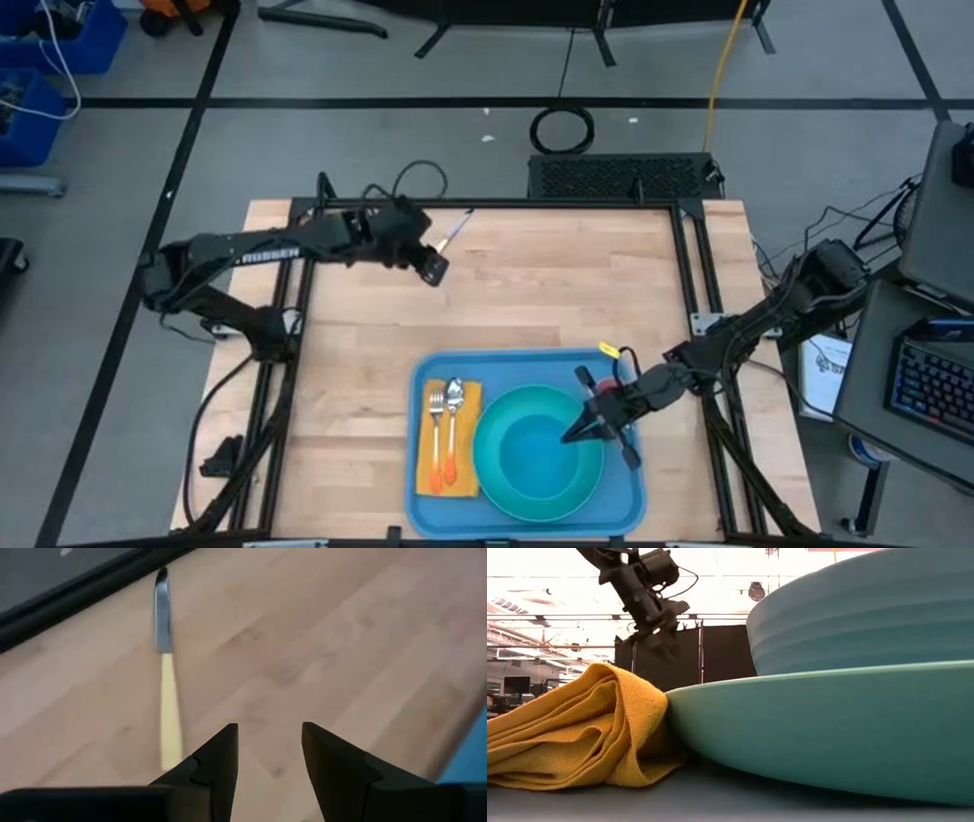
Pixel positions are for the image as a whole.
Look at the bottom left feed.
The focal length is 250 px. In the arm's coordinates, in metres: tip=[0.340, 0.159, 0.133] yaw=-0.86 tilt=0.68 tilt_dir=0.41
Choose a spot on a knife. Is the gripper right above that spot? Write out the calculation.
Knife: at (164, 662)
Where the gripper would land: (224, 748)
Error right in the picture ≈ -0.062 m
Error up in the picture ≈ 0.084 m
Picture right, in the arm's axes = (cos(yaw), sin(yaw)) = (cos(-0.86), sin(-0.86)) = (0.652, -0.758)
Picture up, in the arm's axes = (-sin(yaw), cos(yaw)) = (0.758, 0.652)
Move = error right × picture right + error up × picture up = -0.062 × (0.652, -0.758) + 0.084 × (0.758, 0.652) = (0.023, 0.102) m
Goal = tip + move = (0.340, 0.159) + (0.023, 0.102) = (0.363, 0.261) m
Distance to move = √(0.023² + 0.102²) = 0.105 m
Lined up (within 0.02 m)? 0.105 ≥ 0.02, so no
